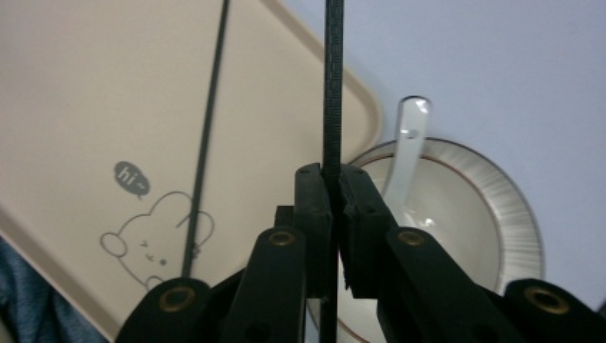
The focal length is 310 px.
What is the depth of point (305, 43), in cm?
25.6
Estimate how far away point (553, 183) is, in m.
0.268
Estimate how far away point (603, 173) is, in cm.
27.2
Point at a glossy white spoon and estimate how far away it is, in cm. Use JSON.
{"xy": [409, 153], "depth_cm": 17.7}
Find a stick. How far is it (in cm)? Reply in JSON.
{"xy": [332, 79], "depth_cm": 8.5}
